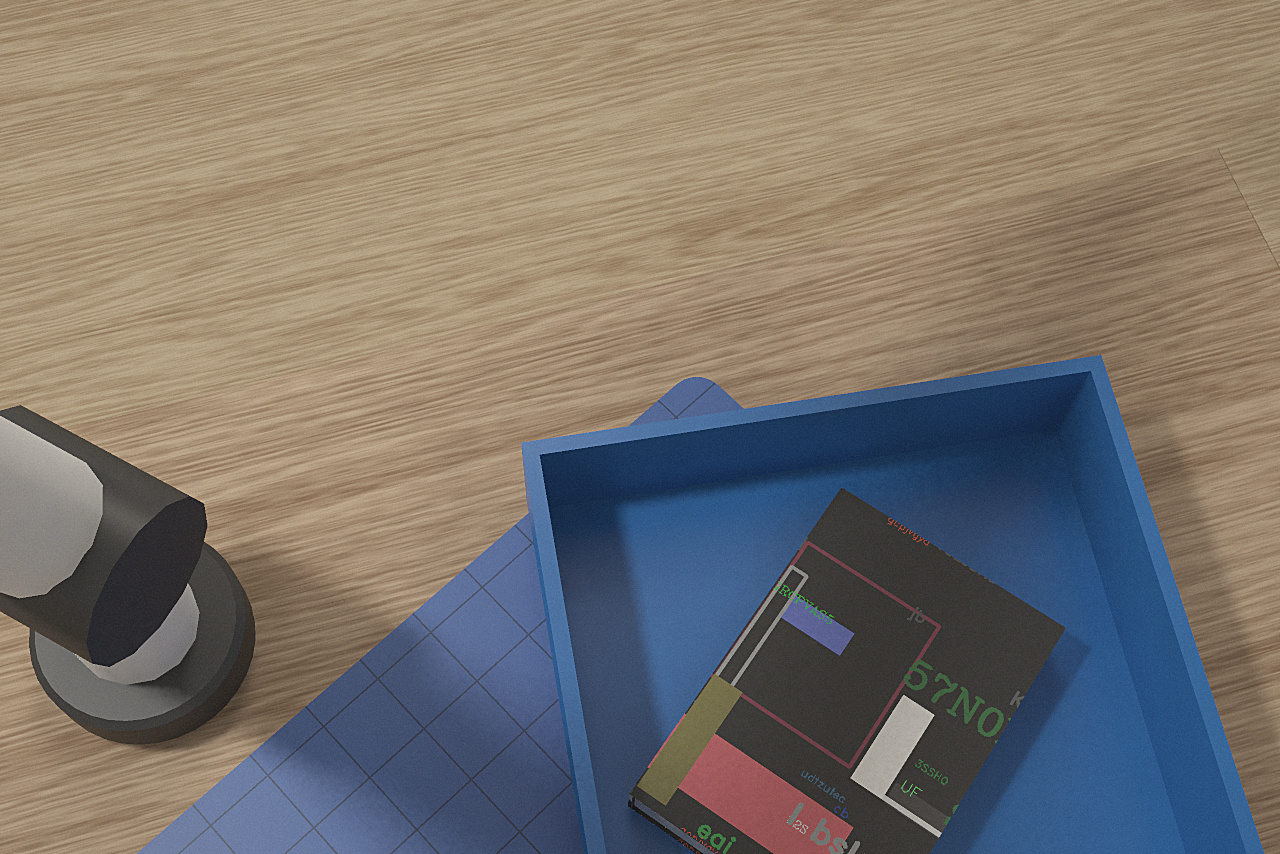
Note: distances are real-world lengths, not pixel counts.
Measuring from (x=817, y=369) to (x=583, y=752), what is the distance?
0.912 ft

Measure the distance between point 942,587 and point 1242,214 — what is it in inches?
12.58

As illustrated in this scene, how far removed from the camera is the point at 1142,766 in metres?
0.838

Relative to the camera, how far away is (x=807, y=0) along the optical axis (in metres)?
2.031

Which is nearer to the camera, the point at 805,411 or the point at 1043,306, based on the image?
the point at 805,411

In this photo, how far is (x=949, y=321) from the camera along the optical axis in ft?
3.102

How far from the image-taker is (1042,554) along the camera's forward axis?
88.4 centimetres

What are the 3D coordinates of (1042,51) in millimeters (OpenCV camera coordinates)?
(486, -453, 2008)

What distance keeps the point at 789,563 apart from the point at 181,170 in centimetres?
126.9

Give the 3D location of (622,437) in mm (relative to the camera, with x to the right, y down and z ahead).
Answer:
(-9, 5, 827)

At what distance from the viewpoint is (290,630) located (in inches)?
33.84

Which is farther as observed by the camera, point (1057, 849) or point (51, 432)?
point (1057, 849)

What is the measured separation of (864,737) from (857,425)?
6.29 inches

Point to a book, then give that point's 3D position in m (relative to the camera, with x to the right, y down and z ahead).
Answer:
[849,700], at (0.103, 0.134, 0.818)

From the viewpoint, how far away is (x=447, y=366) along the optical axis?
925 mm

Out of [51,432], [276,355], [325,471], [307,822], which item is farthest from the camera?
[276,355]

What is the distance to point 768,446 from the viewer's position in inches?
34.02

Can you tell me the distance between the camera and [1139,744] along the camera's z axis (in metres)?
0.843
